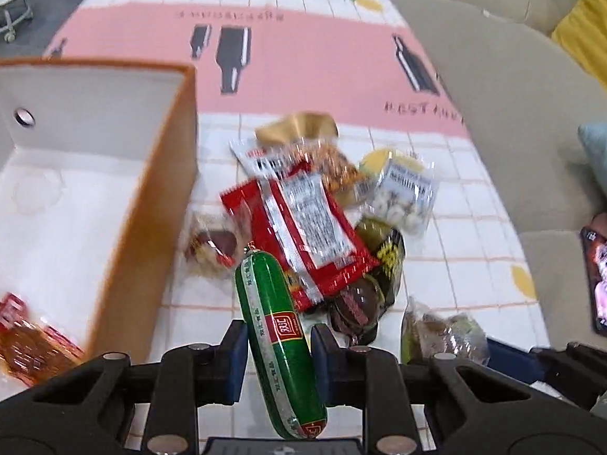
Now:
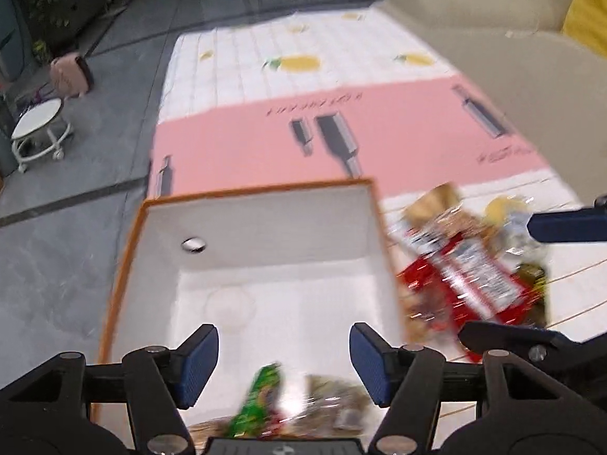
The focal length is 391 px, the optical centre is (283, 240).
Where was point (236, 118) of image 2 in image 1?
[146, 15]
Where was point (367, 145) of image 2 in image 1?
[262, 63]
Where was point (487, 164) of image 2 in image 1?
[393, 113]
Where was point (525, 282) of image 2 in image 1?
[366, 242]
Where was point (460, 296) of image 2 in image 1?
[272, 232]
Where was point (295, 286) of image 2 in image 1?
[109, 180]
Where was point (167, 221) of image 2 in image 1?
[0, 85]
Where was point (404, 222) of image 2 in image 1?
[253, 142]
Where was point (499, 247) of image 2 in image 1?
[361, 198]
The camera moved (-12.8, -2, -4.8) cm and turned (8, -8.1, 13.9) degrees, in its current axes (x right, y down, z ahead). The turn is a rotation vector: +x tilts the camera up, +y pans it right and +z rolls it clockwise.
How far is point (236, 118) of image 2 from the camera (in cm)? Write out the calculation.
In image 1: (146, 15)
Lens distortion: too large to triangulate
Depth ~ 62.8 cm
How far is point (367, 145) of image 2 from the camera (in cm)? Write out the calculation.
In image 1: (262, 63)
Lens distortion: too large to triangulate
Depth ~ 54.2 cm
